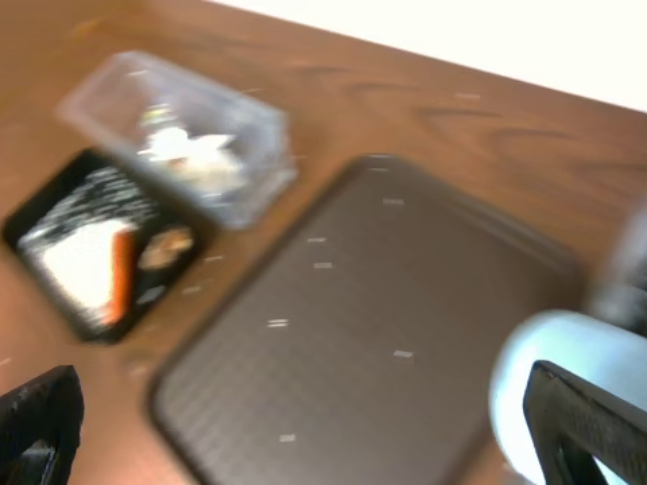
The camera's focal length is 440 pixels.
The camera's distance to pixel column 386, row 245 is greater than its distance to pixel column 457, row 412 by 94mm.
The camera's distance to pixel column 34, row 170 is greater than its distance to pixel column 457, row 108 by 110mm.
The camera's distance to the white bowl at column 611, row 356 is greater than its distance to pixel column 613, row 465 by 186mm.
The camera's distance to pixel column 643, row 346 is greater than its distance to pixel column 23, row 406 by 200mm.
The straight-line distance between the white bowl at column 611, row 356 and pixel column 457, row 412 is 177mm.
